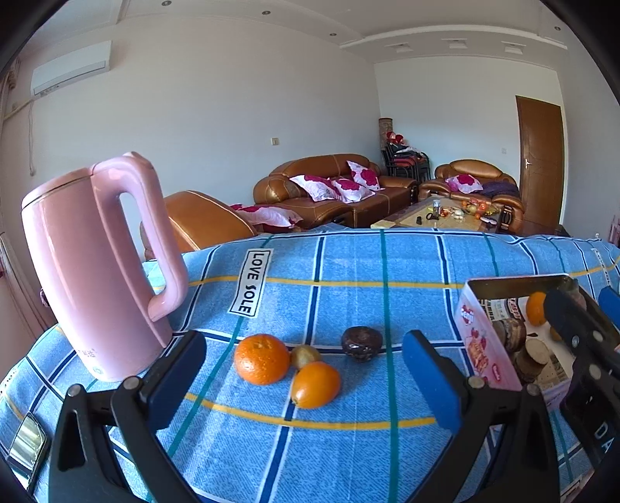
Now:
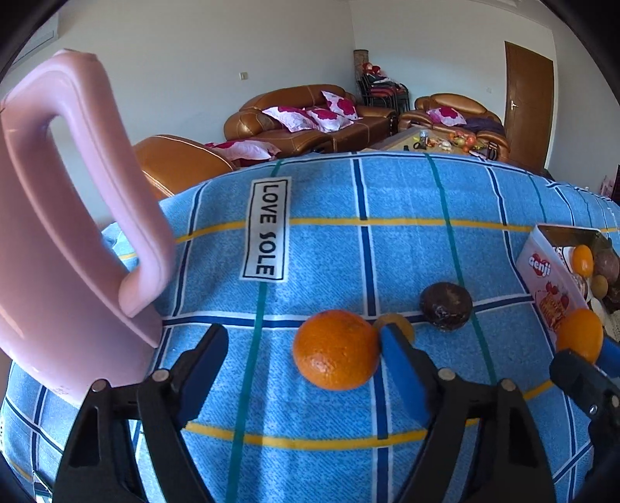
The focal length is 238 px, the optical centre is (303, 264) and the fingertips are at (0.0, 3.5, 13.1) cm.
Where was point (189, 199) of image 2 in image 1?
[205, 256]
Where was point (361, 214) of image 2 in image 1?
[315, 278]
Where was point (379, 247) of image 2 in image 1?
[323, 301]
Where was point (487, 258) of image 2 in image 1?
[420, 312]
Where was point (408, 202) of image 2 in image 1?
[353, 269]
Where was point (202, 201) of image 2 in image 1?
[213, 258]
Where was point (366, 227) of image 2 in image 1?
[317, 287]
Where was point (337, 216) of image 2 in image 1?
[298, 278]
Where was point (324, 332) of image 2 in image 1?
[252, 346]
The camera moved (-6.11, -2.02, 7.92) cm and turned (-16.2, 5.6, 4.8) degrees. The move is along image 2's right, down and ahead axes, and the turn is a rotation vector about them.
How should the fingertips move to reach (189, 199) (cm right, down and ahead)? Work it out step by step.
Match in image 1: (205, 256)
Lens distortion: too large to triangulate
Estimated depth ~ 21.5 cm
Right of the camera ~ -11.5 cm
Down from the camera ~ -6.6 cm
From the fingertips = (right, down, depth) - fingertips = (-11.5, -6.6, 21.5) - (0.0, 3.5, 13.1) = (-11.5, -10.1, 8.4) cm
Would closing now pinch that exact spot? no
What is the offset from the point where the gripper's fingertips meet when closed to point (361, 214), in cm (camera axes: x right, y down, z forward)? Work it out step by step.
Match in image 1: (315, 278)
Lens distortion: small
Corrected for the turn = (315, 278) rotated by (16.2, -5.6, -4.8) degrees = (290, 210)
Disparity in x = 290 - 361 = -71 px
Pixels from centre = 290 - 303 = -13 px
Depth = (focal length * move right - pixels from centre * move ahead) / disparity = (238 * (-6.11) - (-13) * 7.92) / (-71) = (-1454.18 - (-102.96)) / (-71) = -1351.22 / (-71) = 19.0 cm
Right of the camera ~ 4.9 cm
Down from the camera ~ -4.2 cm
From the fingertips = (right, down, depth) - fingertips = (4.9, -4.2, 19.0) - (0.0, 3.5, 13.1) = (4.9, -7.7, 5.9) cm
Would closing now pinch that exact spot? no
